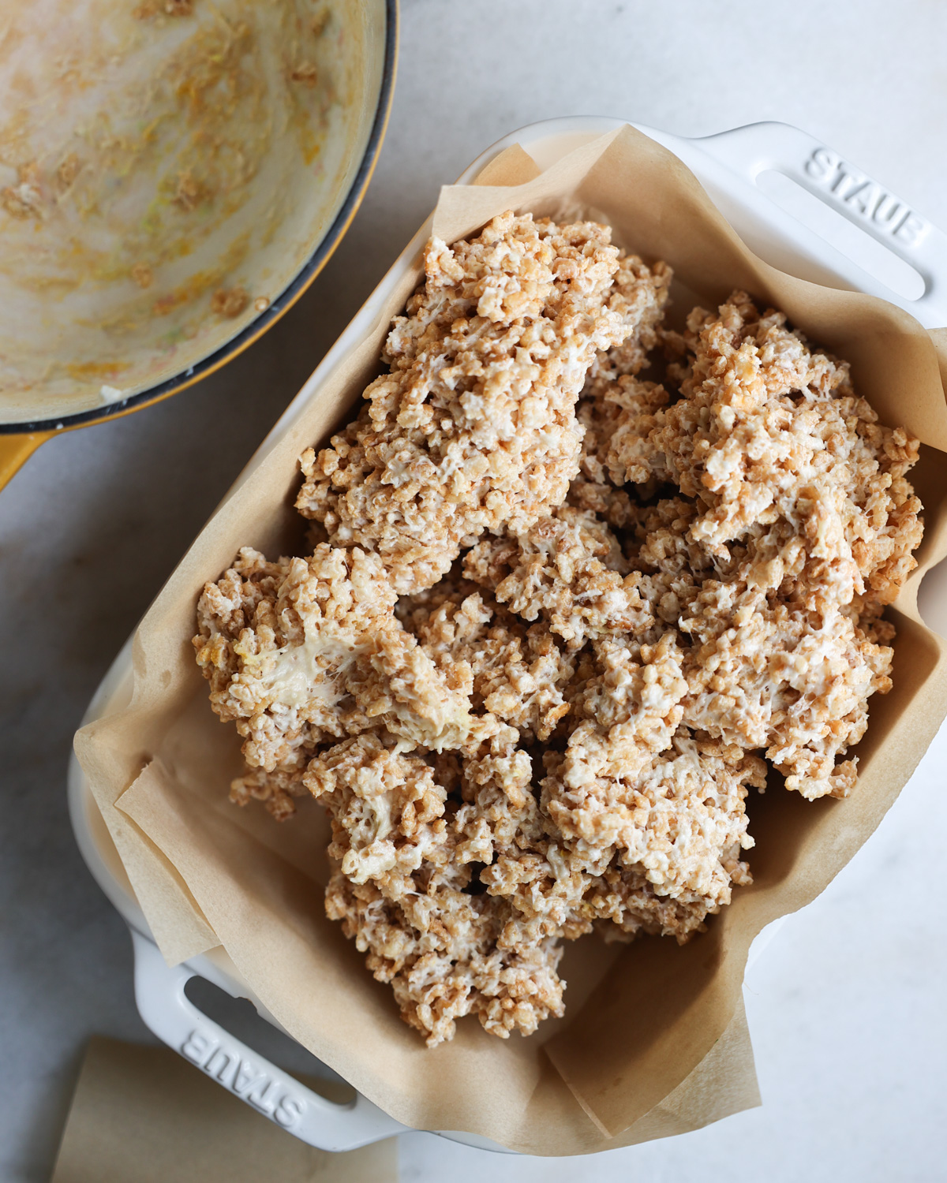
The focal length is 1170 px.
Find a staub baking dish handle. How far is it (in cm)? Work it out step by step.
Pixel: (248, 1064)
Edge pixels: (136, 981), (366, 1144)
Size in the image = √((366 - 136)² + (1144 - 981)²) = 282 px
True size ≈ 10.3 cm
Distance from the camera = focal length · true size / size in the image = 1170 · 10.3 / 282 = 42.7 cm
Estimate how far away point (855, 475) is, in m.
0.397
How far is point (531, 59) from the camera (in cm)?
48.5
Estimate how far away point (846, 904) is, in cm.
50.8
